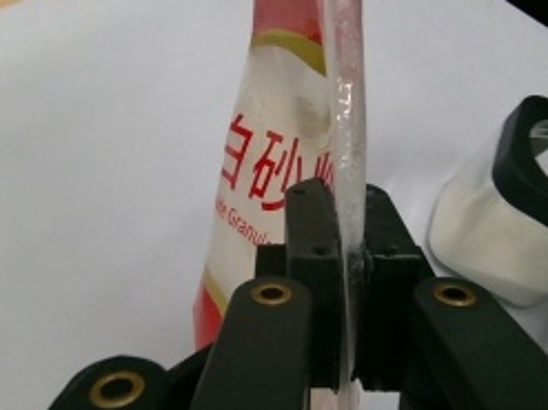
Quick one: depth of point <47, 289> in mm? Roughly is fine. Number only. 212
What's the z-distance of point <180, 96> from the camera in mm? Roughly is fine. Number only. 295
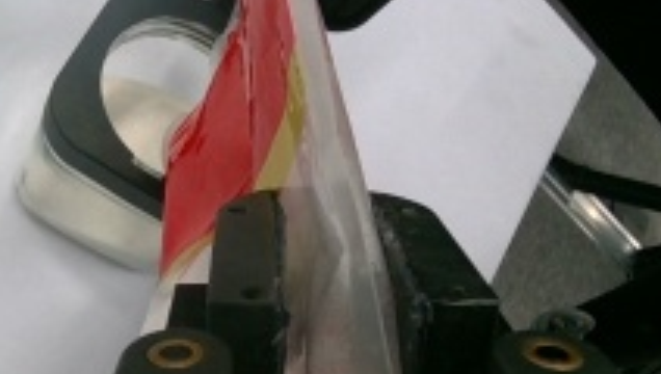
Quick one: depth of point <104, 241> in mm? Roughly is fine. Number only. 248
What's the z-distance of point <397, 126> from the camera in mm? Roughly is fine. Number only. 371
